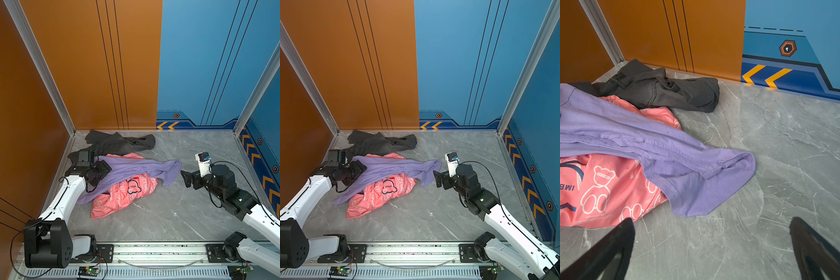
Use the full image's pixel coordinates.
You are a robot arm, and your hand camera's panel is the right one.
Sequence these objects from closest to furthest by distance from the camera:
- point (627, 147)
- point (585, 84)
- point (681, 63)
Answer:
point (627, 147) < point (585, 84) < point (681, 63)

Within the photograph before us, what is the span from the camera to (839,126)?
38.2 cm

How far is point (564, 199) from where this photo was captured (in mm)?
267

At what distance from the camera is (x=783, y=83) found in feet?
1.670

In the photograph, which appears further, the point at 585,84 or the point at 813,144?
the point at 585,84

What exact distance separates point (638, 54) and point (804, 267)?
854mm

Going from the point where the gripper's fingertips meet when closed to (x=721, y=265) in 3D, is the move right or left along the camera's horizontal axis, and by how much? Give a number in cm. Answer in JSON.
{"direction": "right", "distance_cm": 3.0}

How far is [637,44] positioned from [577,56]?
0.233 meters

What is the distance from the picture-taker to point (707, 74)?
2.070ft

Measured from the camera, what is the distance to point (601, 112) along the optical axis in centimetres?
35.8

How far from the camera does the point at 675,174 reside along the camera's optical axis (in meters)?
0.313

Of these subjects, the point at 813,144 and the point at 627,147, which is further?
the point at 813,144

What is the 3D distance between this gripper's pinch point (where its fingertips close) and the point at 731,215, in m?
0.233

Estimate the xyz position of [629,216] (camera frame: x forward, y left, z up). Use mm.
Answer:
(289, 122, -124)

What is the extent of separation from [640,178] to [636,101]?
0.818ft

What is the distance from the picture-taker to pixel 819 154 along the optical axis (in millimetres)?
347

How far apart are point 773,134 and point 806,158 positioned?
92 millimetres

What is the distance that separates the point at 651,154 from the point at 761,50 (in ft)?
1.432

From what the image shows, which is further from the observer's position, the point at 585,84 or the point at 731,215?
the point at 585,84

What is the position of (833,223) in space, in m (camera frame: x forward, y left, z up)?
(0.267, -0.240, -0.141)

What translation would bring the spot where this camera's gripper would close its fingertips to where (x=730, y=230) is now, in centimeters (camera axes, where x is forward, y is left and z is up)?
(19.3, -5.1, -10.8)

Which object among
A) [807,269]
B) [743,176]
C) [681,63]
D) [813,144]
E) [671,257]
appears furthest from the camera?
[681,63]

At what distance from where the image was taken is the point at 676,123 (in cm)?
44.2

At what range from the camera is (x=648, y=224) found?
0.318 metres

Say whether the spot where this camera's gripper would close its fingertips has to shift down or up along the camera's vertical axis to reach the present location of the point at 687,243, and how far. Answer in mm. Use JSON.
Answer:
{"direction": "down", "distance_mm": 125}

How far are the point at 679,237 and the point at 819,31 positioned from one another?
21.85 inches

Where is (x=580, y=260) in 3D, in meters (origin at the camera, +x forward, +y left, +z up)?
(0.070, 0.049, -0.046)
